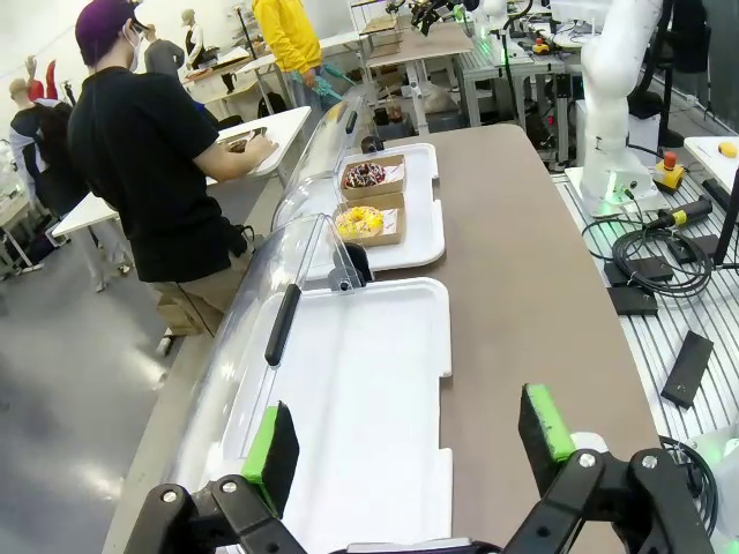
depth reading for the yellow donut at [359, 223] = 0.773 m
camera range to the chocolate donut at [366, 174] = 0.901 m
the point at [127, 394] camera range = 1.904 m
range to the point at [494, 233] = 0.713 m
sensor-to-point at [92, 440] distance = 1.715 m
